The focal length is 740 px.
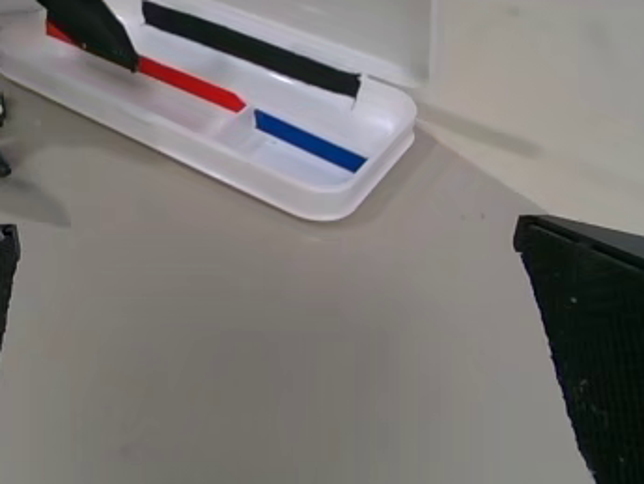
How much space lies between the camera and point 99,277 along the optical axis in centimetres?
24.0

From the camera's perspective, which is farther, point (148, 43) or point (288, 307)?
point (148, 43)

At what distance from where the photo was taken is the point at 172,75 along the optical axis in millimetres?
324

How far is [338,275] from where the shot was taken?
0.828 feet

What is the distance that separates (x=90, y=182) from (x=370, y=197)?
0.350ft

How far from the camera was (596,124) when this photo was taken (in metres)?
0.34

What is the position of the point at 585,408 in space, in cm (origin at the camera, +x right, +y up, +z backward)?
(3.0, -1.9, -9.1)

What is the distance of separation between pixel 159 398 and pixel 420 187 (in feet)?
0.44

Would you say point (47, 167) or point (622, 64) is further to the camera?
point (622, 64)

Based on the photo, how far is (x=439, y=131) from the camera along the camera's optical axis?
0.32 m

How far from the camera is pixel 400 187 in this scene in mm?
289

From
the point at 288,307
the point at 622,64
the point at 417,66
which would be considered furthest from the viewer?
the point at 622,64

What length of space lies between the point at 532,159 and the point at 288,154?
0.10 meters

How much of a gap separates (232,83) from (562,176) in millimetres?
143

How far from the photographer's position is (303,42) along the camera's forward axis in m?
0.32

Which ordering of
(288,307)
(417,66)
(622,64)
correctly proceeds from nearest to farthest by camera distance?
1. (288,307)
2. (417,66)
3. (622,64)

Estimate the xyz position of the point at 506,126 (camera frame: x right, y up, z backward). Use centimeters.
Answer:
(7.8, 5.0, -32.7)

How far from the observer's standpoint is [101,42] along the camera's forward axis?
298 millimetres

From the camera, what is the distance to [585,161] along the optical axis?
1.040 ft

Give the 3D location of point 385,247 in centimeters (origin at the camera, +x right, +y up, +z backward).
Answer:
(2.1, -0.2, -26.5)

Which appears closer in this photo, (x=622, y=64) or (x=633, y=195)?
(x=633, y=195)

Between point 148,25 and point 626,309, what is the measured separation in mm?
310

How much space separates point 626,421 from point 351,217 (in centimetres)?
19.4
